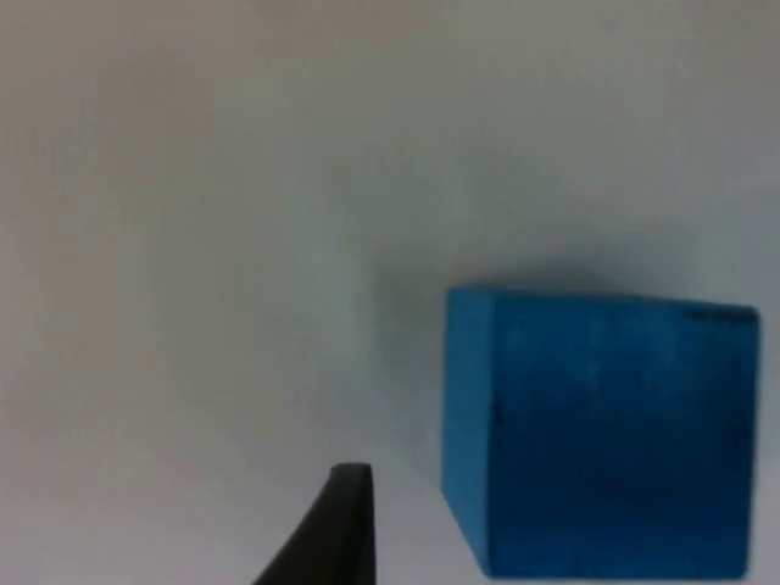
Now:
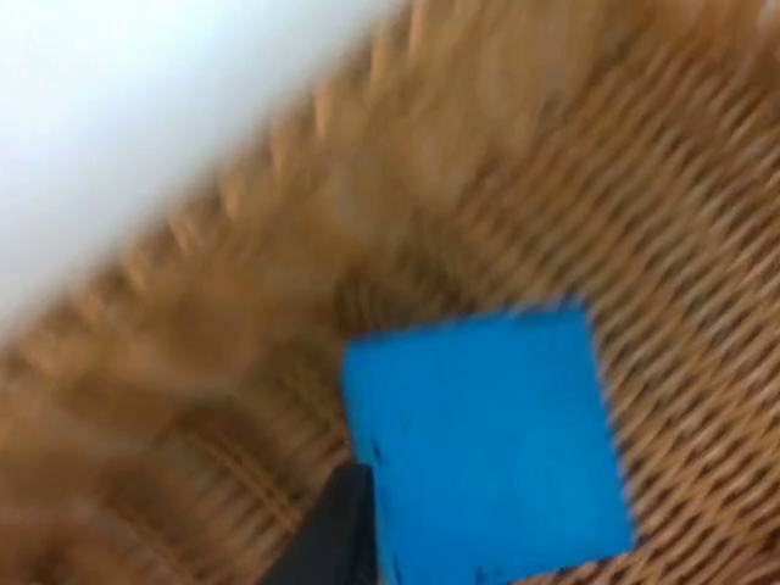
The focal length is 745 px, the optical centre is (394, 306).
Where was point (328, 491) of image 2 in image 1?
on the gripper
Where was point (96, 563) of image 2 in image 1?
out of view
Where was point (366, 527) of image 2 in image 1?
on the gripper
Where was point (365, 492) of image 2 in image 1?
on the gripper
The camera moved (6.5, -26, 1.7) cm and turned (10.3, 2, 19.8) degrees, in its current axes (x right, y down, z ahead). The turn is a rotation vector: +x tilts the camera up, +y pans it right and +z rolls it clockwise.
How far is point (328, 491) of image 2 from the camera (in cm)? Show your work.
Match in image 1: it moves with the camera, so can't triangulate
Depth by eye ≈ 10.4 cm
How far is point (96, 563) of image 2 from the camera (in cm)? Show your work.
Match in image 1: out of view, so can't triangulate
Depth by eye ≈ 18.5 cm
